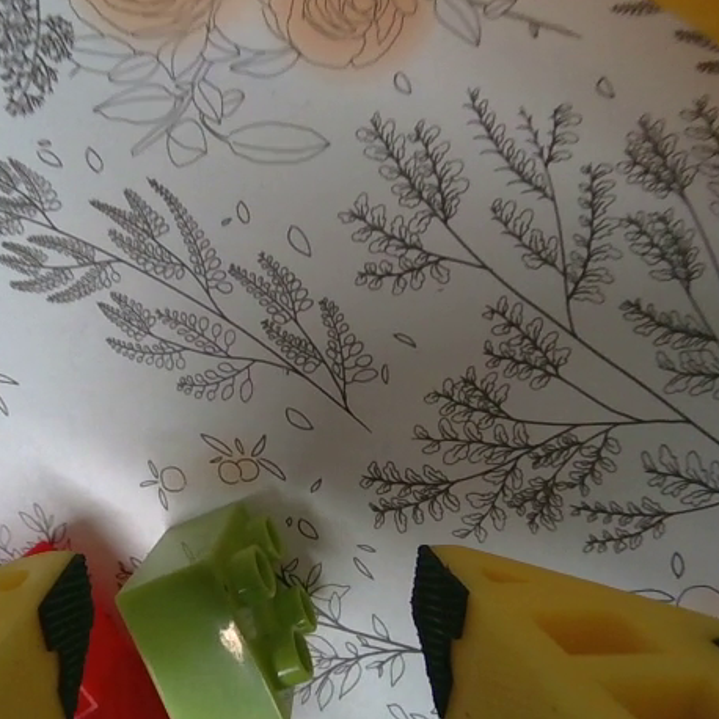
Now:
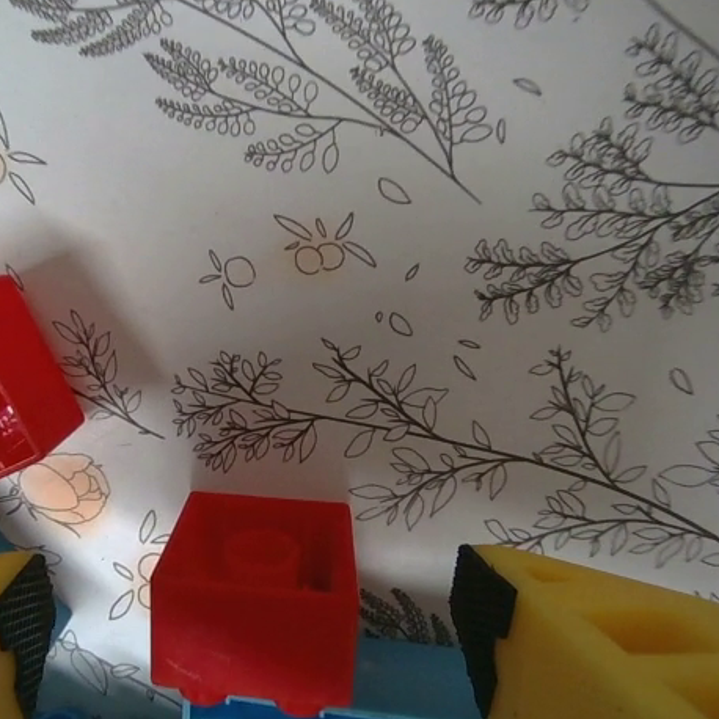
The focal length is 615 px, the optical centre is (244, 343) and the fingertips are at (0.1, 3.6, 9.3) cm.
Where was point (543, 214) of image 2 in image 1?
[423, 442]
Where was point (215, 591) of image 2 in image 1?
out of view
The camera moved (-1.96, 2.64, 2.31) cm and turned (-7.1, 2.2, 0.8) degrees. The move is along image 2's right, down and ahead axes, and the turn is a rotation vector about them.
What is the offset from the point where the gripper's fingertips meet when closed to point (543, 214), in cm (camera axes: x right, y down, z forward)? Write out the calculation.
In image 1: (423, 442)
Lens distortion: small
Corrected for the turn = (423, 442) rotated by (7.1, -2.2, -0.8) degrees = (396, 362)
Parallax in y = 362 - 214 = 148 px
Pixels from centre = 362 - 343 = 19 px
Depth = (focal length × move down - pixels from centre × move ahead) / parallax = (615 × 2.64 - 19 × 2.31) / 148 = (1623.6 - 43.89) / 148 = 1579.71 / 148 = 10.7 cm
Right of the camera = (x - centre x) × depth / focal length = (543 - 244) × 10.7 / 615 = 5.2 cm
Down from the camera = (y - centre y) × depth / focal length = (214 - 343) × 10.7 / 615 = -2.2 cm
From the fingertips = (right, down, depth) - fingertips = (5.2, -2.2, 10.7) - (0.1, 3.6, 9.3) = (5.1, -5.8, 1.4) cm
Between the fingers? no
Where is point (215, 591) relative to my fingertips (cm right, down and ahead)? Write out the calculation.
In image 1: out of view, so can't triangulate
Depth by eye ≈ 9.1 cm
Right of the camera = (x - centre x) × depth / focal length = (215 - 244) × 9.1 / 615 = -0.4 cm
Down from the camera = (y - centre y) × depth / focal length = (591 - 343) × 9.1 / 615 = 3.7 cm
From the fingertips = (right, down, depth) - fingertips = (-0.4, 3.7, 9.1) - (0.1, 3.6, 9.3) = (-0.5, 0.1, -0.2) cm
Between the fingers? yes
